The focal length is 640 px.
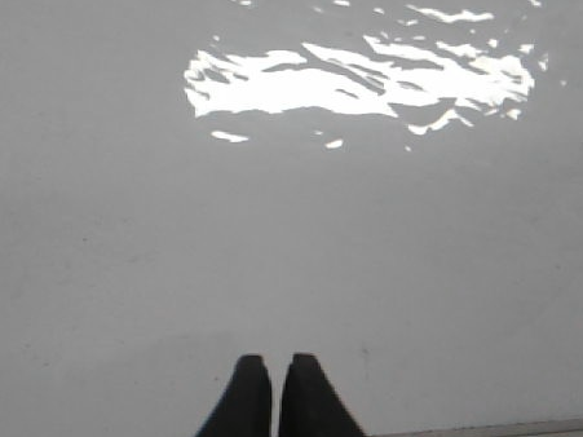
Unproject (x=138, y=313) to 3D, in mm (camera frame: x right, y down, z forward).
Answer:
(-41, 26, 171)

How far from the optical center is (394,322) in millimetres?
179

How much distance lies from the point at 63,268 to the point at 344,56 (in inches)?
3.99

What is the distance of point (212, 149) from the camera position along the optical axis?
7.17 inches

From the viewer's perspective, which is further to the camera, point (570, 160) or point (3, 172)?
point (570, 160)

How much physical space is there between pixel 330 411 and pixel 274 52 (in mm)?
125

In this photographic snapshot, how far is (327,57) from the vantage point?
0.628 feet

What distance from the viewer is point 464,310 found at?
18.3 centimetres

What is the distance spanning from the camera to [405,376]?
175 millimetres

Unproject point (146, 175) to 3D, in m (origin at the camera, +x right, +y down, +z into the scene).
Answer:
(-0.041, -0.012, 0.178)

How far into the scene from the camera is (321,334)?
17.6 centimetres

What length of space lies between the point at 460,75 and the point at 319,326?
0.289 feet

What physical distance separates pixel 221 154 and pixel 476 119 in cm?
7.8

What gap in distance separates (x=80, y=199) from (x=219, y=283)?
0.04 meters

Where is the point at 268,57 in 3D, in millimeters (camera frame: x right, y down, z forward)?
(-7, -48, 189)

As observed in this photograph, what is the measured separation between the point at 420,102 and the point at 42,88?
0.11 meters

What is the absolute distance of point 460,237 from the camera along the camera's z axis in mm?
187

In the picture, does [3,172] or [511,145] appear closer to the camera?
[3,172]

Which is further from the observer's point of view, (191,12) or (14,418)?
(191,12)

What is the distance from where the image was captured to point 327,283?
17.9 cm

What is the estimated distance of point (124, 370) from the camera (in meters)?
0.17
